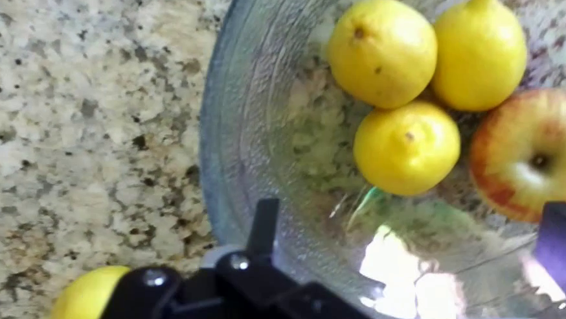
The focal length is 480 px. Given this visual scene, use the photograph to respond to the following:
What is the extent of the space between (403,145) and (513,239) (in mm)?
165

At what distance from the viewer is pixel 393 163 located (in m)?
0.266

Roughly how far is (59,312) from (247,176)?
158mm

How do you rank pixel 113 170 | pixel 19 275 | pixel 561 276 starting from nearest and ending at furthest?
pixel 561 276 → pixel 113 170 → pixel 19 275

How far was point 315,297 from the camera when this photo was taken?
9.3 cm

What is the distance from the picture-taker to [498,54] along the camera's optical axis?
0.254 m

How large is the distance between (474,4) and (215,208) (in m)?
0.179

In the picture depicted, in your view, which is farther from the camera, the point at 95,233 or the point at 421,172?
the point at 95,233

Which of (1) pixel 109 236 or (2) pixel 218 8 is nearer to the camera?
(2) pixel 218 8

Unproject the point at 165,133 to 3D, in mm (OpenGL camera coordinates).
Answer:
(-77, 17, -323)

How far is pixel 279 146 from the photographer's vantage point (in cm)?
32.9

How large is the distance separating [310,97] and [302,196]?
7.4cm

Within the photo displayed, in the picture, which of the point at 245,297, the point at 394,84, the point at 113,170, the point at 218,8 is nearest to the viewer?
the point at 245,297

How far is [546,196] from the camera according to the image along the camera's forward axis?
259 millimetres

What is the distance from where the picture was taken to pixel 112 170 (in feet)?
1.081

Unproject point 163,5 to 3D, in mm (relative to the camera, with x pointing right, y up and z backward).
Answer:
(-71, 92, -295)

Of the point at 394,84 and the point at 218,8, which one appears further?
the point at 218,8

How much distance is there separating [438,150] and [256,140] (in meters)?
0.104

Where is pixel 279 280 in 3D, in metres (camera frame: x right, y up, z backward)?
(-0.001, -0.028, -0.108)

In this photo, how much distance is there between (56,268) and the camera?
35.2 centimetres

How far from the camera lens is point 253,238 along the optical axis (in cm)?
13.1

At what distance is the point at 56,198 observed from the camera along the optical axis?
1.093 feet

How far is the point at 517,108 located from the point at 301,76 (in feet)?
0.438
